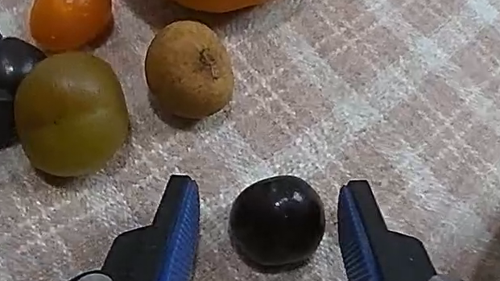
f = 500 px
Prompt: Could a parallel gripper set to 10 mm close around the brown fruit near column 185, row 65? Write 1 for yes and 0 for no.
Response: 0

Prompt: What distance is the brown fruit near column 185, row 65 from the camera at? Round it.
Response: Approximately 13 cm.

